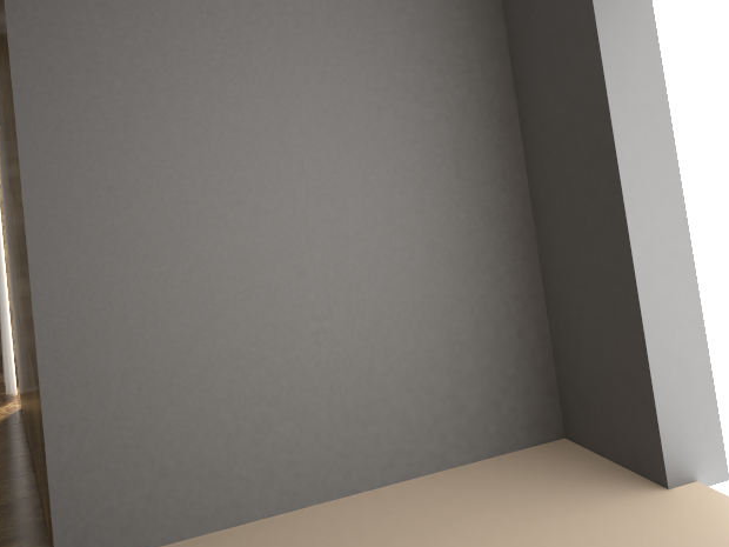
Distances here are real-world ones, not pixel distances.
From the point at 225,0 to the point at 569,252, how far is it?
1.93m

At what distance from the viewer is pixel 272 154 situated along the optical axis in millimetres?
4527

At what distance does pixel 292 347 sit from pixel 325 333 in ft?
0.52

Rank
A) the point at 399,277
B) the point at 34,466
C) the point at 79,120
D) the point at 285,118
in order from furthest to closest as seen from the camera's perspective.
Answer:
the point at 34,466
the point at 399,277
the point at 285,118
the point at 79,120

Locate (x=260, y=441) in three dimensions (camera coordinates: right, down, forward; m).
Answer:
(-0.45, 0.68, 4.66)

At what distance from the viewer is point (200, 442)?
4567mm

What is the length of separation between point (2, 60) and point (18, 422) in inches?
104

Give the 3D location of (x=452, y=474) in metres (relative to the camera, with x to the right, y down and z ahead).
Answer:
(0.38, 0.85, 4.94)

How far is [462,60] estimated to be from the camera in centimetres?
482

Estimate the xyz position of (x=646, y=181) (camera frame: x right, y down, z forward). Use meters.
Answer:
(1.17, -0.38, 4.36)

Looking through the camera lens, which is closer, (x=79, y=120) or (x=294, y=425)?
(x=79, y=120)

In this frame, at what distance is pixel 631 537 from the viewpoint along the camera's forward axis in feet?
13.7

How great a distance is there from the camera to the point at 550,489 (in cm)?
466

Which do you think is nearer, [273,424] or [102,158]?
[102,158]

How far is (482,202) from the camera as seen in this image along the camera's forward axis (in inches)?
194

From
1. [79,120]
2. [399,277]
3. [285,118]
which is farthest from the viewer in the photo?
[399,277]

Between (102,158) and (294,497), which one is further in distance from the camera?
(294,497)

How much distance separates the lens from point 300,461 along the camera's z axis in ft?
15.6

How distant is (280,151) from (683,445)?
203 cm

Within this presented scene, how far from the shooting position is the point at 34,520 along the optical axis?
4.98 meters

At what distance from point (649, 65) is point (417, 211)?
1.23m

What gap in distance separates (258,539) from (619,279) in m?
1.81

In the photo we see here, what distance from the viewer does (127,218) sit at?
14.2 ft
